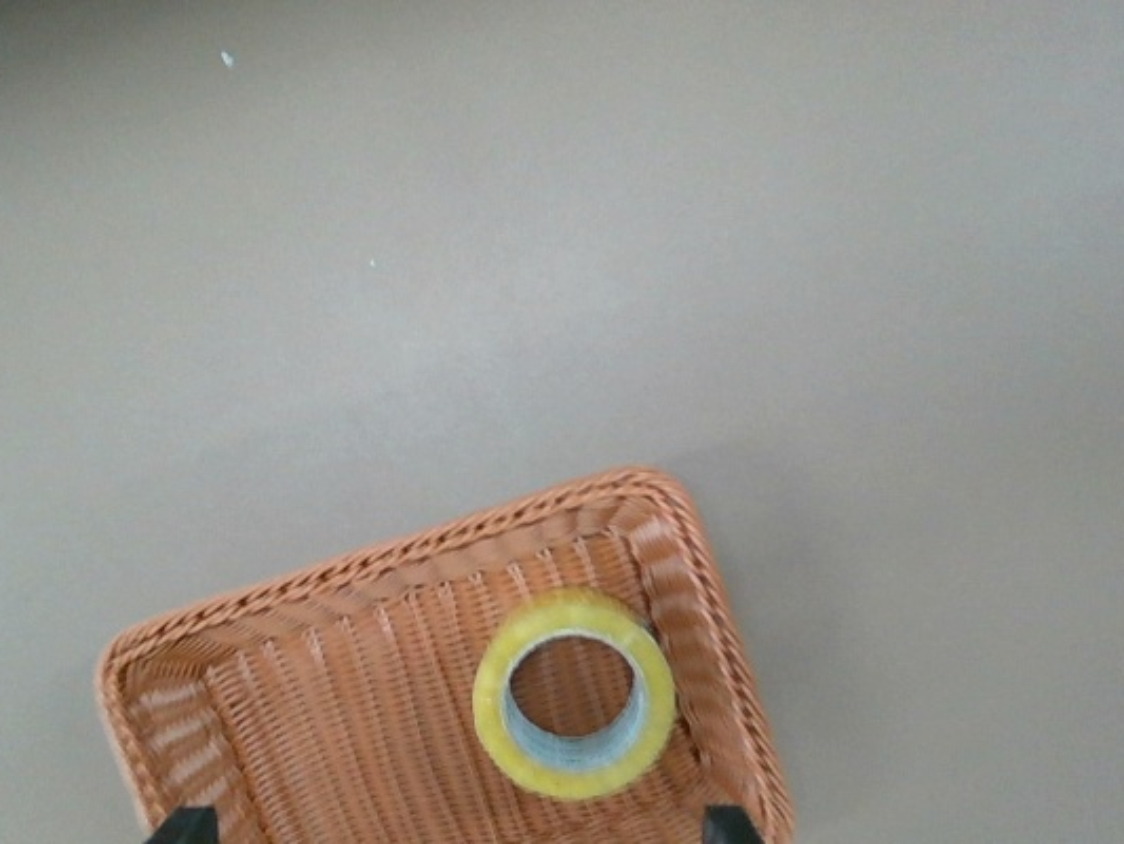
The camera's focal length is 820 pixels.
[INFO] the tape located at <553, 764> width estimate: 11 centimetres
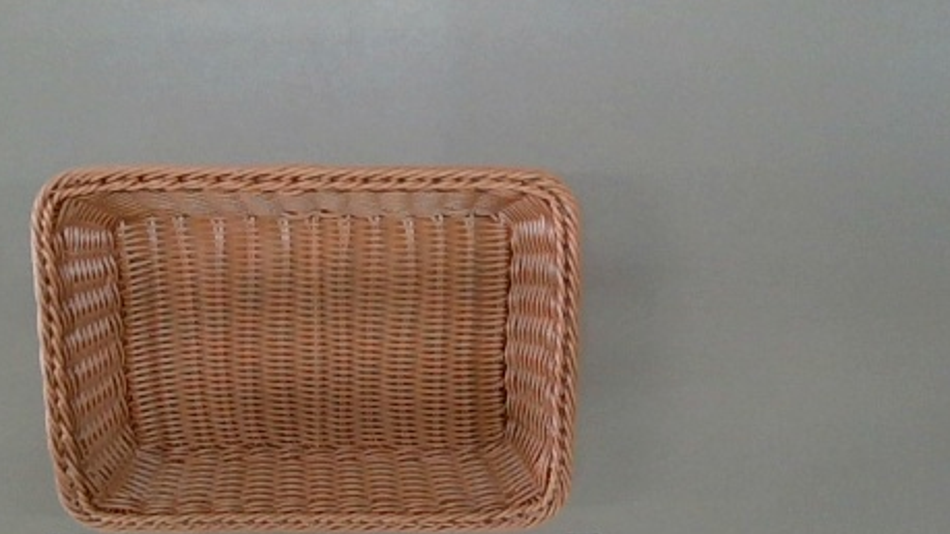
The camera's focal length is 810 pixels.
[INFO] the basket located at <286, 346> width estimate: 24 centimetres
